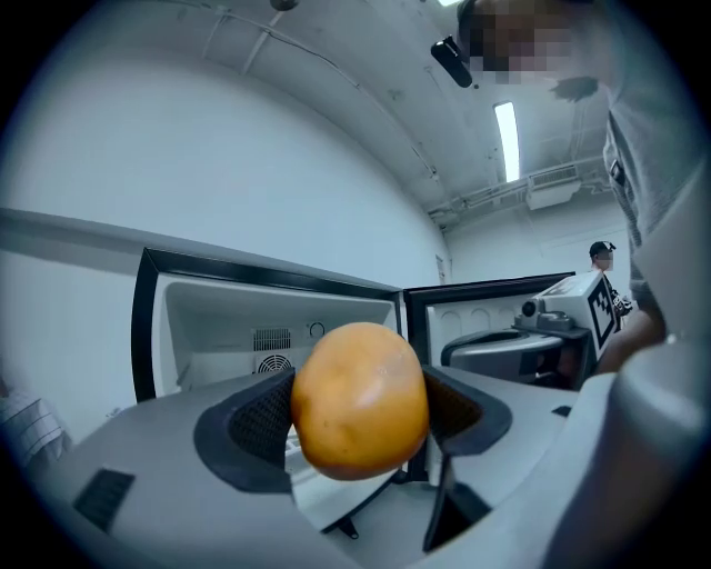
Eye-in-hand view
Seen from the camera, the fruit near (360, 399) lies at a depth of 7.5 centimeters.
Judging by eye, the surface at (453, 148) is 158.8 centimeters from the camera.
The camera sees the surface at (383, 303) at a depth of 33.4 centimeters.
Seen from the camera, the surface at (318, 155) lies at a depth of 107.8 centimeters.
The distance from the camera to the surface at (413, 156) exceeds that to the surface at (377, 412) by 157.3 centimeters.
Between the surface at (453, 148) and the fruit near (360, 399), the distance is 262.6 centimeters.
